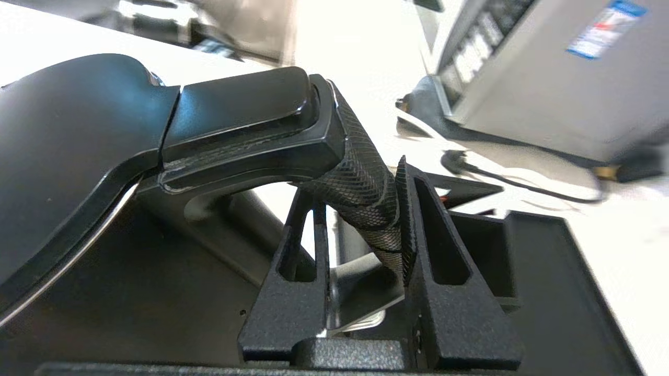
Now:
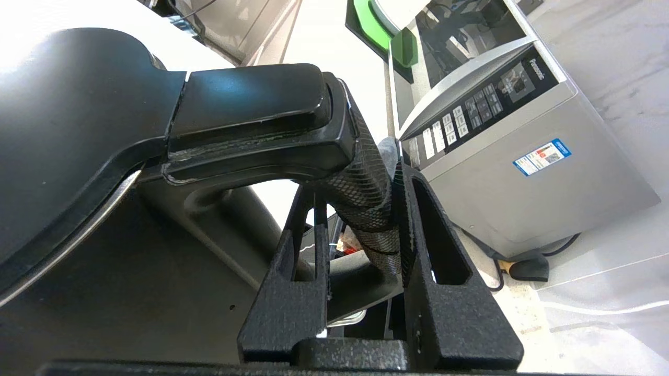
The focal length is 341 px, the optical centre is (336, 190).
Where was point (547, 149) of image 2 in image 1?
[610, 18]
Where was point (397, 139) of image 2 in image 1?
[432, 74]
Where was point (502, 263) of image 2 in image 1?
[601, 171]
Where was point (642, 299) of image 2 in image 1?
out of view
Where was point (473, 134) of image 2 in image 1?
[507, 36]
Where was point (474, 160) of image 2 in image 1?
[519, 64]
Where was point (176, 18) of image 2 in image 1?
[211, 43]
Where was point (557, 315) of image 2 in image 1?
out of view
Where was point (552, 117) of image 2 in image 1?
out of view
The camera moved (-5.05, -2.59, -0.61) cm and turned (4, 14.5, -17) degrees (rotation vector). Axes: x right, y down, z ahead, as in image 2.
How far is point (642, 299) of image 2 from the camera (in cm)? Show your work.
Same point in image 1: out of view, so can't triangulate
Estimated depth: about 54.2 cm
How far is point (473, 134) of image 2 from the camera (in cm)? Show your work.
Same point in image 1: (507, 36)
Lens distortion: small
Corrected for the turn = (507, 36) rotated by (-4, -14.5, 17) degrees = (437, 114)
Disparity in x = 437 - 473 = -36 px
Pixels from centre = 437 - 336 = 101 px
Depth = (focal length * move right - pixels from centre * move ahead) / disparity = (341 * (-5.05) - 101 * (-0.61)) / (-36) = (-1722.05 - (-61.61)) / (-36) = -1660.44 / (-36) = 46.1 cm
